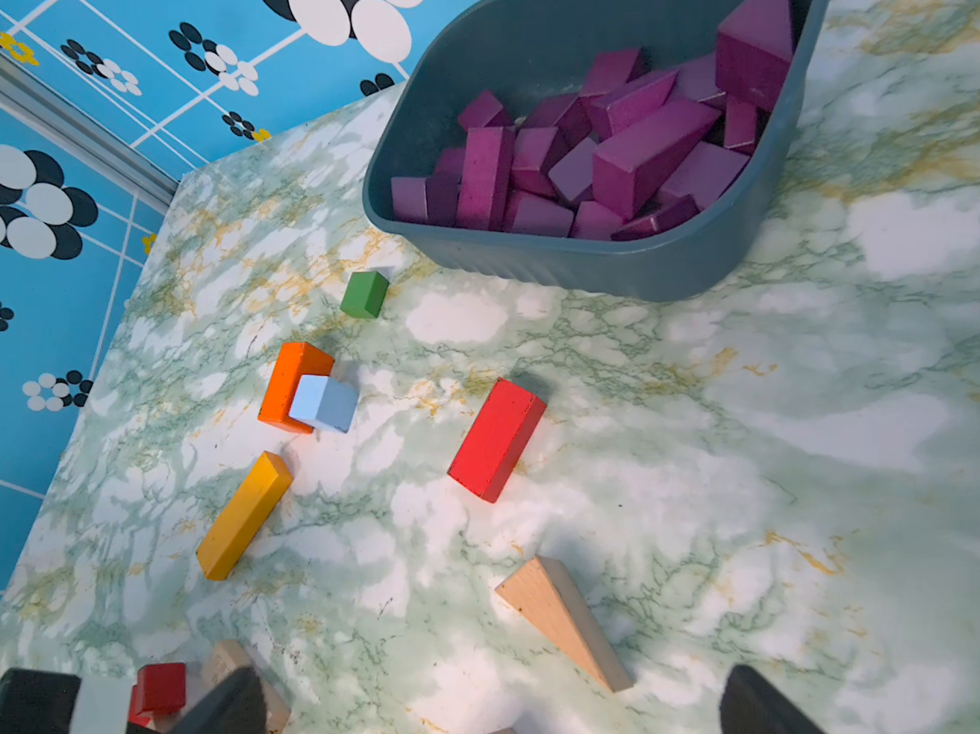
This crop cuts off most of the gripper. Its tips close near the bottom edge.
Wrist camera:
Along the approach axis, how far is the yellow bar at pixel (243,514) ahead of the jaws? (Unit: cm) No need to be exact. Digits only. -> 23
How far is it, along the gripper's heading, from the fingertips to the storage bin at pixel (587,271)? (Unit: cm) No need to be exact. Digits only. -> 19
Align with the yellow bar at pixel (243,514): left or right? -> left
Before grasping the storage bin at pixel (587,271), should you move the gripper right? -> Yep
Find the gripper-frame vertical offset from the pointing axis to the storage bin at pixel (587,271). (Unit: cm) No need to be exact. -> up: 3
